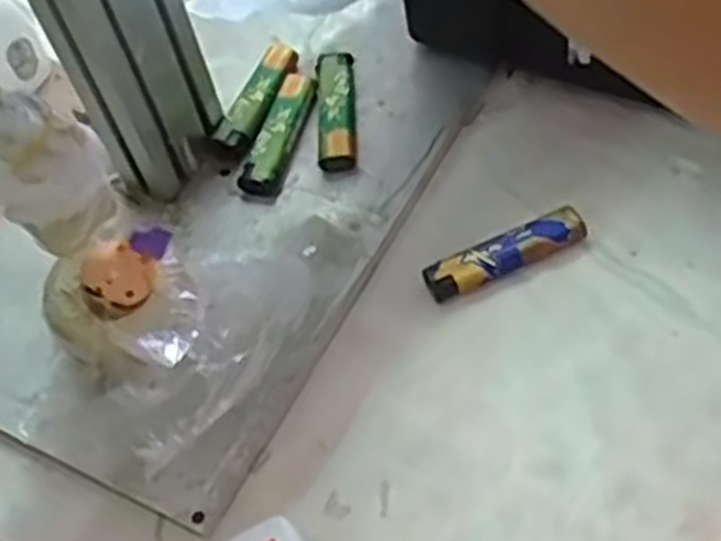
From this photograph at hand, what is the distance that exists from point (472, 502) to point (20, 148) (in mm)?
226

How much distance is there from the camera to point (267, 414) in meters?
0.414

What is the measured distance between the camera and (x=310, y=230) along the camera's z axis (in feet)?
1.544

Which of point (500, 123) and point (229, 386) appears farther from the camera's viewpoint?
point (500, 123)

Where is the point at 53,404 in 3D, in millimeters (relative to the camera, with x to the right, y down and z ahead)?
(-142, 62, 424)

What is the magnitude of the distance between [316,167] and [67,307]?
0.155m

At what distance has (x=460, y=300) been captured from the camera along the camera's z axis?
44.0 cm

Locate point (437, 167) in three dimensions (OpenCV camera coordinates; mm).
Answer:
(41, -54, 490)

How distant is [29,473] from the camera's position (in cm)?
42.1

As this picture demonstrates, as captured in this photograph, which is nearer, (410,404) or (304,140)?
(410,404)

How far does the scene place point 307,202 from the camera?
19.01 inches

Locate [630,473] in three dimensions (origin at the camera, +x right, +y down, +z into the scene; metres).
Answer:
(0.114, 0.085, 0.385)

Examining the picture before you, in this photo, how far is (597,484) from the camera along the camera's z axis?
38.4 centimetres

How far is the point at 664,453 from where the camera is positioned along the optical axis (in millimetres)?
387

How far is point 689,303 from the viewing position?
0.422m

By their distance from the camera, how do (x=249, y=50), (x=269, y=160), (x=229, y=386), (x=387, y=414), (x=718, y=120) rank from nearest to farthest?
(x=718, y=120) < (x=229, y=386) < (x=387, y=414) < (x=269, y=160) < (x=249, y=50)

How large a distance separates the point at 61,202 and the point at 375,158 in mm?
205

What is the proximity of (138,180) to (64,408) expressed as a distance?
132 mm

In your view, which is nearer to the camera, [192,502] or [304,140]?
[192,502]

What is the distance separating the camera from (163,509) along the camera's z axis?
39.3 centimetres

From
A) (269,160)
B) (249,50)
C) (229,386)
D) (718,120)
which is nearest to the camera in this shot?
(718,120)

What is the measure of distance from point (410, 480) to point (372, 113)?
214mm

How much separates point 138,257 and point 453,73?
22.8 cm
